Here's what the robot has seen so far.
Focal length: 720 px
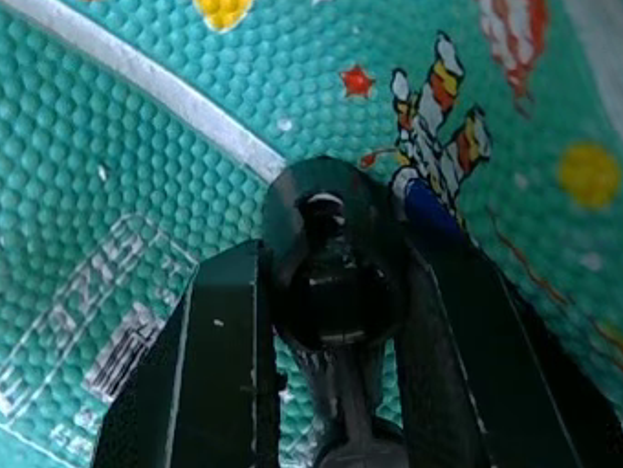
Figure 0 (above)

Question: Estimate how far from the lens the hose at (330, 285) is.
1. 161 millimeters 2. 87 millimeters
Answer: 2.

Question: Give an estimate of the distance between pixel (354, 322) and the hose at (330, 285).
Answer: 5 millimeters.

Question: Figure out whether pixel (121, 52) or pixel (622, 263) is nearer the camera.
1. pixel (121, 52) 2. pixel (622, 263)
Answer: 2.

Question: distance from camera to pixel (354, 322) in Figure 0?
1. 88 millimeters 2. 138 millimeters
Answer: 1.

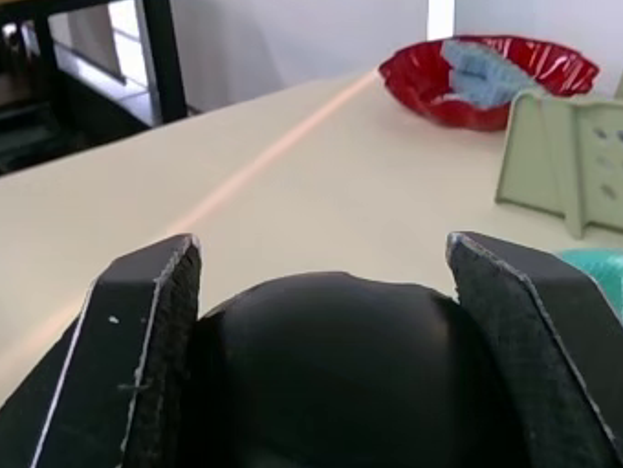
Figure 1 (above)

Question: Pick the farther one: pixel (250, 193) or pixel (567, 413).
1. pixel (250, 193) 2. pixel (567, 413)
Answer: 1.

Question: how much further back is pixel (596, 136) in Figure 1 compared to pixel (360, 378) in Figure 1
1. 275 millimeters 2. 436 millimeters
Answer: 2.

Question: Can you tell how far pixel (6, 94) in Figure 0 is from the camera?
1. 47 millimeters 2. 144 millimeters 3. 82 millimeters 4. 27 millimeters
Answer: 3.

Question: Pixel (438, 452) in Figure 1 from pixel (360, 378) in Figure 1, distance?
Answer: 10 millimeters.

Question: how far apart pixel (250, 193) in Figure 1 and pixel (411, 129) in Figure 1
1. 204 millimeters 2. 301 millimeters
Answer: 1.

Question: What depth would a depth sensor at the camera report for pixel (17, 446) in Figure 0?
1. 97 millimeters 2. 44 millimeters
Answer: 1.

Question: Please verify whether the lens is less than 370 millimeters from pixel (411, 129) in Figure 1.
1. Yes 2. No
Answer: 2.

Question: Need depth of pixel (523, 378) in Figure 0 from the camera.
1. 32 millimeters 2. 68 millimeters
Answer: 2.

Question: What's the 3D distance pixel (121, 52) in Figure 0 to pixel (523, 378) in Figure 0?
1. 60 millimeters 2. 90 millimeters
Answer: 1.

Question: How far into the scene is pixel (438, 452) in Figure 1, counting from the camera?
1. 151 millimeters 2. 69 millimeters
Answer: 2.

